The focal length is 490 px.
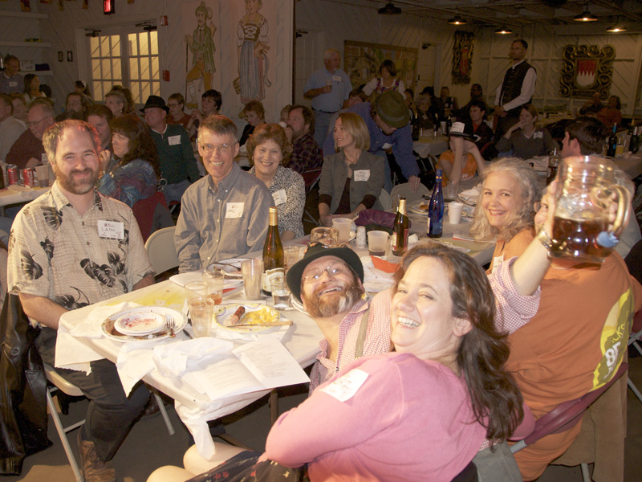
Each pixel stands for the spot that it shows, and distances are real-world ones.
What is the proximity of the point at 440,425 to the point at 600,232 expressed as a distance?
56 cm

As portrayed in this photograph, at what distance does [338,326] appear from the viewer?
1.70m

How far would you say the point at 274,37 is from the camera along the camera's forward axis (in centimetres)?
752

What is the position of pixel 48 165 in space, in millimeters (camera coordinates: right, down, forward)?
(-2465, -686, 4410)

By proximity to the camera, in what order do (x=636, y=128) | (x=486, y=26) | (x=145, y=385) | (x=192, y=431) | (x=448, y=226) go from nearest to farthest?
1. (x=192, y=431)
2. (x=145, y=385)
3. (x=448, y=226)
4. (x=636, y=128)
5. (x=486, y=26)

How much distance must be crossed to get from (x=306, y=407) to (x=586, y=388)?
1.01m

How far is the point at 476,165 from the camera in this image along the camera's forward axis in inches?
189

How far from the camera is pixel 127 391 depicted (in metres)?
1.43

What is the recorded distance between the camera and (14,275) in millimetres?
2066

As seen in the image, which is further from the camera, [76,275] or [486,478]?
[76,275]

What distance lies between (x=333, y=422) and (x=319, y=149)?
424cm

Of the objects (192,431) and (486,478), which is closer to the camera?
(486,478)

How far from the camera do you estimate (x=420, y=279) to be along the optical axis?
1.29 metres

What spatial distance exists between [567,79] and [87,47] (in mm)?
12522

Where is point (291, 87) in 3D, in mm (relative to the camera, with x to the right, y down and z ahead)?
(-458, -2404, 7625)

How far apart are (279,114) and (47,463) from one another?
6393mm

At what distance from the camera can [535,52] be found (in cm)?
1423

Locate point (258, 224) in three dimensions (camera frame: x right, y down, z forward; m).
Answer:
(-0.36, -0.09, 2.81)

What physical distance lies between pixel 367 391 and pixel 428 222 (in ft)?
6.84

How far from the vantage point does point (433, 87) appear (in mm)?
13320

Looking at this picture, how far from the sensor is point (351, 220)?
9.33ft

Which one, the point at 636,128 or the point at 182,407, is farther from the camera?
the point at 636,128

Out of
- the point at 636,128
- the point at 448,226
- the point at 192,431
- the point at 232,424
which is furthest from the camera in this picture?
the point at 636,128
